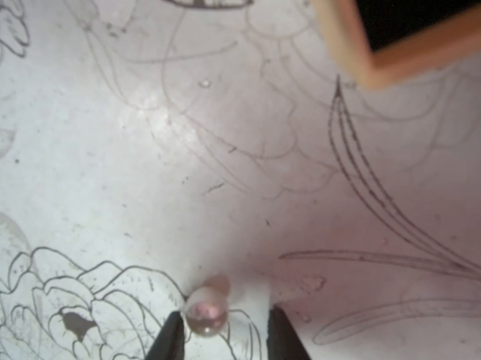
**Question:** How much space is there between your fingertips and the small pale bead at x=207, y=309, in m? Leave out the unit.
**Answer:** 0.009

